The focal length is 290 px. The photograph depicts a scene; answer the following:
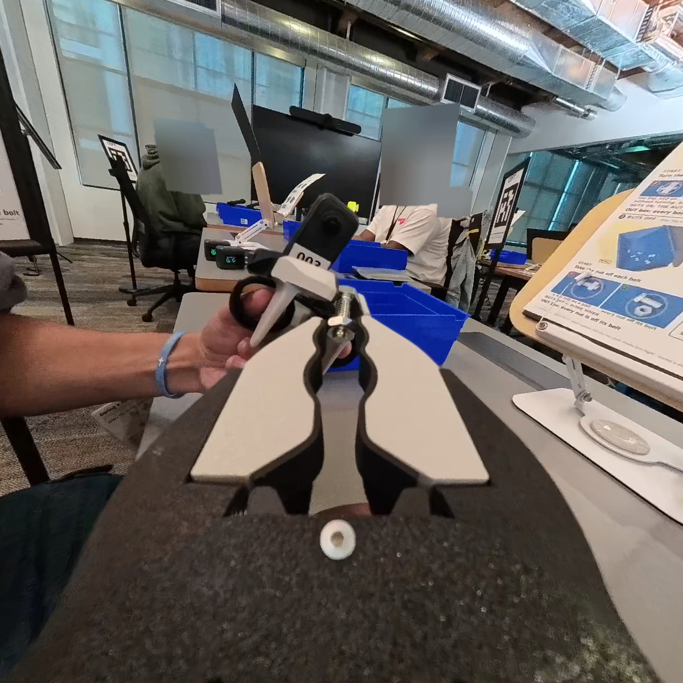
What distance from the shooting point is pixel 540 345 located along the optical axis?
2.591m

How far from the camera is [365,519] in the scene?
5.2cm

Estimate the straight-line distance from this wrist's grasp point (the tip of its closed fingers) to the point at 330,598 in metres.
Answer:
0.111

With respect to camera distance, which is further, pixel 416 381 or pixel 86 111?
pixel 86 111

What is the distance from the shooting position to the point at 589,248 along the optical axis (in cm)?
38.9

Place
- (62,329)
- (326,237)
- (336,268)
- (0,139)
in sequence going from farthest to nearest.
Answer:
1. (336,268)
2. (0,139)
3. (62,329)
4. (326,237)

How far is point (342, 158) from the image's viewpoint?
3.718 m

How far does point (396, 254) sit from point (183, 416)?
3.582 feet

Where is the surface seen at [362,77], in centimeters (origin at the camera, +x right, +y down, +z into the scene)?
(31.6, -394.2, 428.2)

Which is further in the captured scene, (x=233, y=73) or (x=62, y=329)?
(x=233, y=73)

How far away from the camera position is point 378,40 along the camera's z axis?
13.139ft

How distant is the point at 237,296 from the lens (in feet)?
0.624

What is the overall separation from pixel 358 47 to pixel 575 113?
3409 millimetres

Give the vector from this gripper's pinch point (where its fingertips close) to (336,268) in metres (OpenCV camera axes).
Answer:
(-0.017, -0.253, 0.893)

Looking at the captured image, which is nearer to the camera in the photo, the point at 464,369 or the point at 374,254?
the point at 464,369

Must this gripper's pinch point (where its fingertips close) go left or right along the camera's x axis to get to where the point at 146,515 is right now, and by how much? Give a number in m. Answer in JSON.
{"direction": "left", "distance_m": 0.038}

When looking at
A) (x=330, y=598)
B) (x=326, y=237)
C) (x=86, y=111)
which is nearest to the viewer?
(x=330, y=598)

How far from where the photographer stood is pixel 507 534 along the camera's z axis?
54mm

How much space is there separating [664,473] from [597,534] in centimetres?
17.2

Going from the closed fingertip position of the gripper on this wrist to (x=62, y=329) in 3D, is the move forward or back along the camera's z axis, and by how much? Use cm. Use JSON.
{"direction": "forward", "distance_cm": 15.3}

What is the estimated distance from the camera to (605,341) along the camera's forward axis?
327mm

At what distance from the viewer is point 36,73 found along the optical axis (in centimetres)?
325.7

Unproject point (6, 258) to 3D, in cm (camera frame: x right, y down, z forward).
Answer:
(-32.6, -8.0, 27.8)

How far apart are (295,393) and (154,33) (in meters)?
5.625

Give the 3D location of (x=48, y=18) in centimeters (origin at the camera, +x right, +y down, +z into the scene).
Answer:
(-322.5, -355.0, 315.1)

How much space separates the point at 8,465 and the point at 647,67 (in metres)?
6.076

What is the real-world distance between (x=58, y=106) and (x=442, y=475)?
5.590 metres
